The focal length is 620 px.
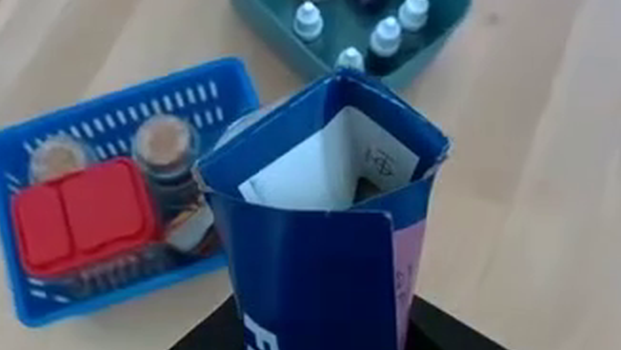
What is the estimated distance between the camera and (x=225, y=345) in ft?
0.263

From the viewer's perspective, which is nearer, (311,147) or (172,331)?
(311,147)

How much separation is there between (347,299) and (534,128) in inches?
14.41

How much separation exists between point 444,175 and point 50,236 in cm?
23.6

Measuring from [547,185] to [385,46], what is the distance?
0.434ft

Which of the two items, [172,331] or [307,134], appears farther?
[172,331]

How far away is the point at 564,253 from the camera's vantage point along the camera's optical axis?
0.377 m

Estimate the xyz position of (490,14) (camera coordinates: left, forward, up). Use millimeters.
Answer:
(-122, 439, 109)

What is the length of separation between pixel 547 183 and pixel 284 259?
356 millimetres

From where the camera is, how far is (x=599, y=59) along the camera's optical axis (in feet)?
1.406

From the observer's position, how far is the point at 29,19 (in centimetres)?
42.8

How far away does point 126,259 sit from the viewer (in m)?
0.294

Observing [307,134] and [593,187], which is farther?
[593,187]

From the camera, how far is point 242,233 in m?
0.073

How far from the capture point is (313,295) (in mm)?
72

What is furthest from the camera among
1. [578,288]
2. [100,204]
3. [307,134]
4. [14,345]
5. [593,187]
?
[593,187]

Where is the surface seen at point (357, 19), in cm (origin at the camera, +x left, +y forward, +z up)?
(-3.0, 42.8, 10.4)

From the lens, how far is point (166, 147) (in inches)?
12.88

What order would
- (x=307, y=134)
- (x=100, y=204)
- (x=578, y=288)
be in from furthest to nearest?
(x=578, y=288)
(x=100, y=204)
(x=307, y=134)

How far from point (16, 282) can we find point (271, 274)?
27.0 centimetres

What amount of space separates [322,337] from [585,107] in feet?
1.277

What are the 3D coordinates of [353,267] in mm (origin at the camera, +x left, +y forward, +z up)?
(-5, 70, -11)

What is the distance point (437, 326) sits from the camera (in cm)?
9.0
